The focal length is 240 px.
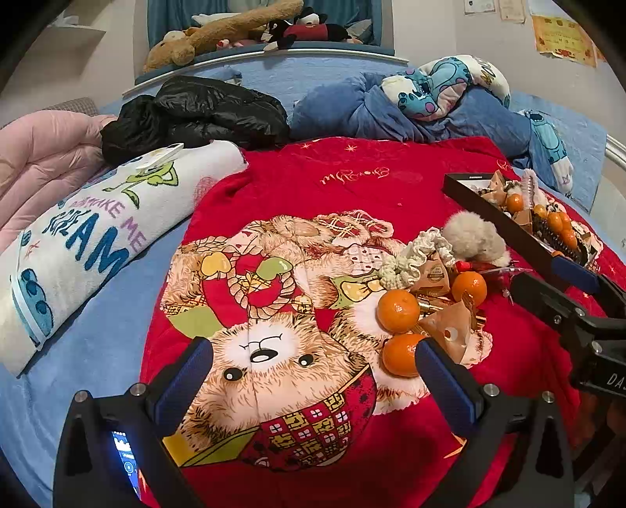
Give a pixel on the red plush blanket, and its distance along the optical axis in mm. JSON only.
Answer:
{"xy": [352, 187], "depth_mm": 424}

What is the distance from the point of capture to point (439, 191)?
16.45 inches

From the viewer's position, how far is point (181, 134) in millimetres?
551

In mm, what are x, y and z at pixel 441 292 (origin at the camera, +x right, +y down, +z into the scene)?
(133, 25, 222)

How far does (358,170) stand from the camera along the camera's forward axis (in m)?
0.502

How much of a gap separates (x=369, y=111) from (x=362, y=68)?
0.643 metres

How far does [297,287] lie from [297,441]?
0.470 ft

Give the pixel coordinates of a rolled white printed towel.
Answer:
(98, 230)

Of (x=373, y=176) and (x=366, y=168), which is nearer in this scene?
(x=373, y=176)

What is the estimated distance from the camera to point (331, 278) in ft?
0.796

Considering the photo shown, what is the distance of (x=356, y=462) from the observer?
11.2cm

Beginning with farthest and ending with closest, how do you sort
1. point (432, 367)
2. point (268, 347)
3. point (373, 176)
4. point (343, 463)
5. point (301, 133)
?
point (301, 133) > point (373, 176) > point (268, 347) > point (343, 463) > point (432, 367)

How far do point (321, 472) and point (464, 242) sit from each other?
0.252m

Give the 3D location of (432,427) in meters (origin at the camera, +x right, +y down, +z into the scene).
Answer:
(0.082, 0.110, 0.124)

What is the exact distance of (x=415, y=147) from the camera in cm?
61.0

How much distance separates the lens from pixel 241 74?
0.886 metres

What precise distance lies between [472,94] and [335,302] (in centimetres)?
90.5

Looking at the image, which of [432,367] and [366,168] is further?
[366,168]

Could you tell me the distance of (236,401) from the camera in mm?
142
